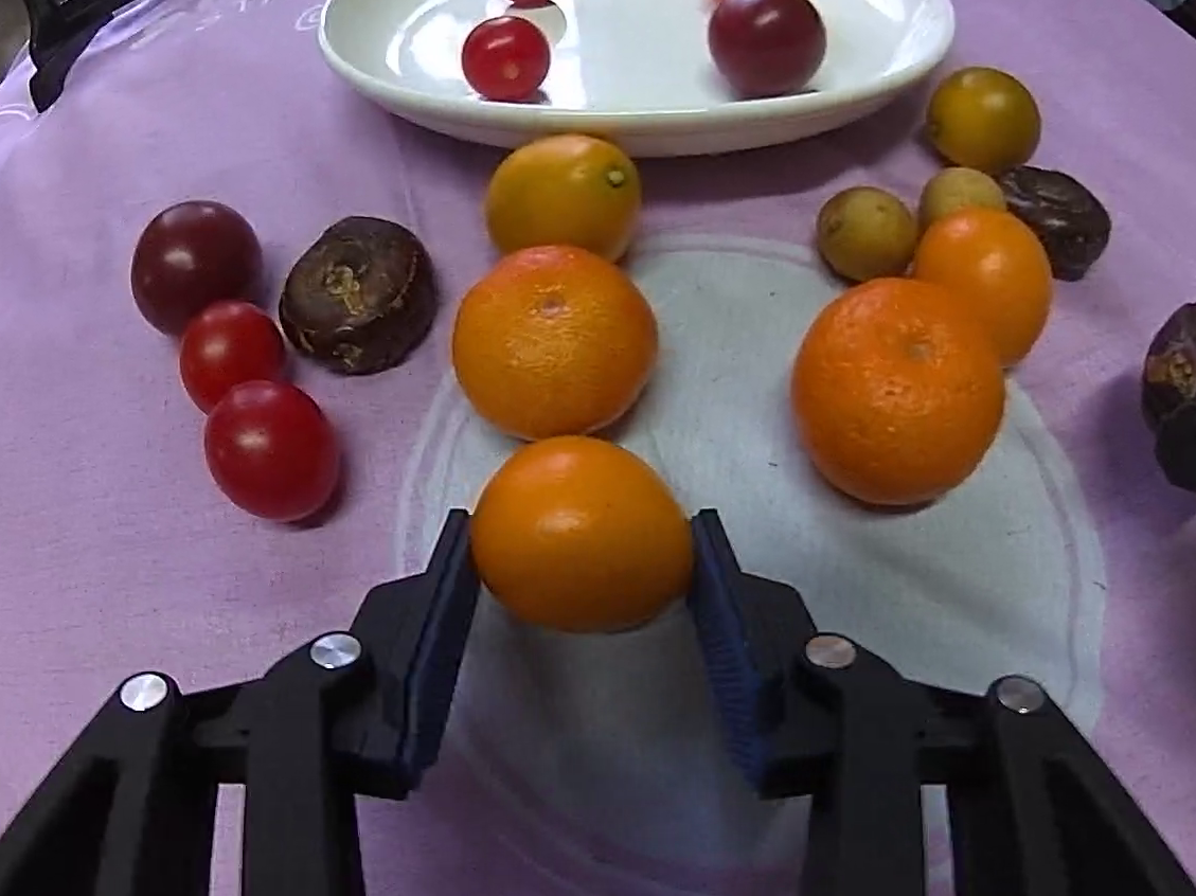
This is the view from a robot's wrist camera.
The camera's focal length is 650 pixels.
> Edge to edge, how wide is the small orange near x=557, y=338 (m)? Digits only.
0.041
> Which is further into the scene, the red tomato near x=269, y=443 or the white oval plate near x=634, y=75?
white oval plate
